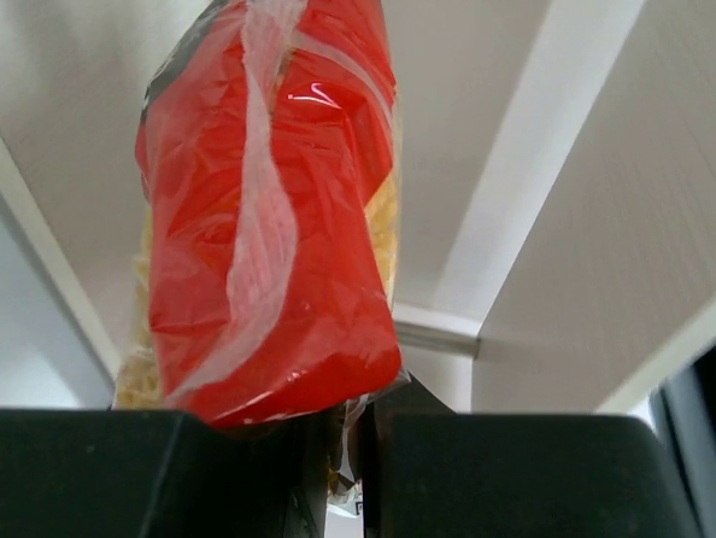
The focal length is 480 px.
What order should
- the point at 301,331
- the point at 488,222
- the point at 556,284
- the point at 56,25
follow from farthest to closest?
the point at 488,222 → the point at 556,284 → the point at 56,25 → the point at 301,331

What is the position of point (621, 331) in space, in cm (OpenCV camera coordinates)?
(12.8, 3.0, 22.5)

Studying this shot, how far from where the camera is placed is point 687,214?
7.56 inches

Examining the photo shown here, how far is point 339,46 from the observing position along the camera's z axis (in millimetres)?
98

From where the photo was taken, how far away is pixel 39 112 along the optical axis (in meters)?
0.189

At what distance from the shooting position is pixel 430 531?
0.029 m

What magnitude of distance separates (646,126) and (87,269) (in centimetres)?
29.8

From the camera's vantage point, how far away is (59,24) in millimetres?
191

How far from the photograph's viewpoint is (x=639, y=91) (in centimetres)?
25.6

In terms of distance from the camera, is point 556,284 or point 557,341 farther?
point 556,284

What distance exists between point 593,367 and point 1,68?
291mm

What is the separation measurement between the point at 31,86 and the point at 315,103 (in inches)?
6.20

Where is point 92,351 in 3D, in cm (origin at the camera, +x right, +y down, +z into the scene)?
(-21.4, 6.6, 38.2)

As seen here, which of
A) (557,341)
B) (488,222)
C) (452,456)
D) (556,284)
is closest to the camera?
(452,456)

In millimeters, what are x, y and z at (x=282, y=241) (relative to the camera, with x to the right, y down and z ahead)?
(-12, -4, 73)

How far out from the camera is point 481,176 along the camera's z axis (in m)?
0.435

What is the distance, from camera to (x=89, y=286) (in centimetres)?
24.7

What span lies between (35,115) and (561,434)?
22.3cm

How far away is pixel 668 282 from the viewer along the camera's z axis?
195 millimetres

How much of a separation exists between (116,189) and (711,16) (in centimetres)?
29.9

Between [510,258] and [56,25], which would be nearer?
[56,25]

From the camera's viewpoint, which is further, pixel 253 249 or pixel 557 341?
pixel 557 341

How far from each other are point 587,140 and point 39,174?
31.7 centimetres
